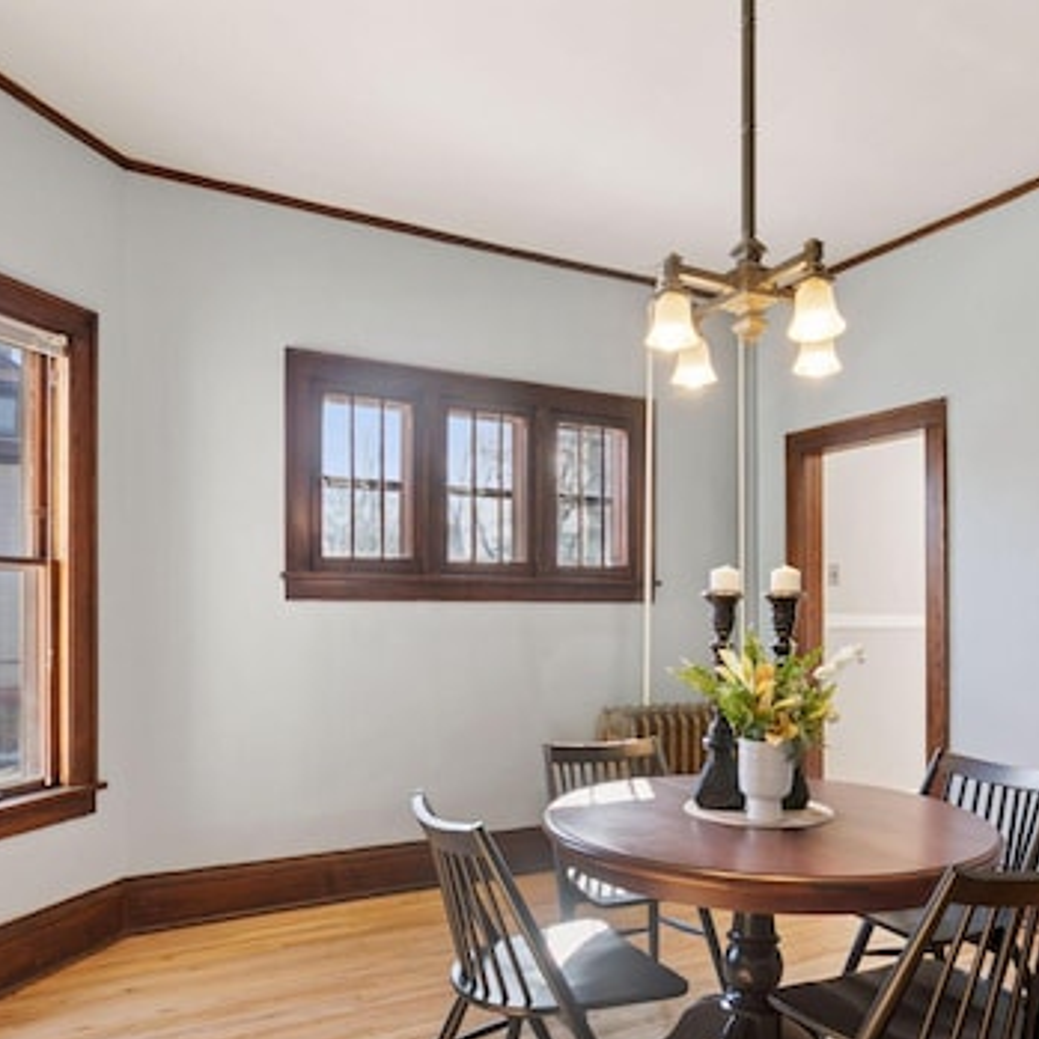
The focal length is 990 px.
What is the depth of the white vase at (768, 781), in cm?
231.8
